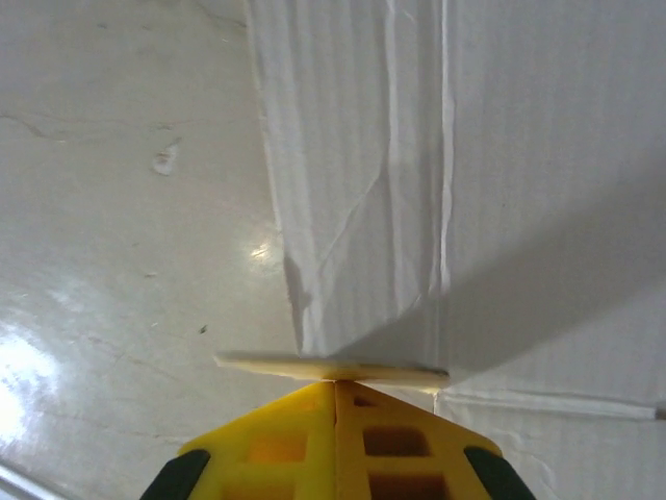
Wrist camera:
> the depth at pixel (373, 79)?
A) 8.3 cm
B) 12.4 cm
A
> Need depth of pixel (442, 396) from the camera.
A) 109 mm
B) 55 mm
A
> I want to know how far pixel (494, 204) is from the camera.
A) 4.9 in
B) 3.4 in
B
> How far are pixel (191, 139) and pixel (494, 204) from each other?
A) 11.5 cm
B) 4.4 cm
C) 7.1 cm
C
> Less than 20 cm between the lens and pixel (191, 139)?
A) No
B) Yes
B
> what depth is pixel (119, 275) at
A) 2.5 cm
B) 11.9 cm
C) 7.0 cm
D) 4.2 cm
B
